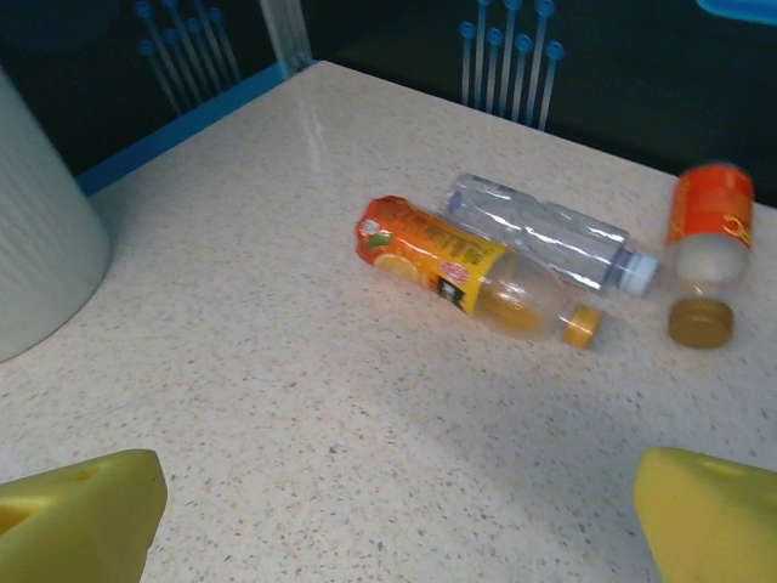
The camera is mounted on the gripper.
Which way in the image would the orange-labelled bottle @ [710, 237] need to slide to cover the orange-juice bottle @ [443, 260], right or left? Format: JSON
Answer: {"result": "left"}
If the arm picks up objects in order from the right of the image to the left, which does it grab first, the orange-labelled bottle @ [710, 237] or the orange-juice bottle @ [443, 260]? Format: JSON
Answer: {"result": "the orange-labelled bottle"}
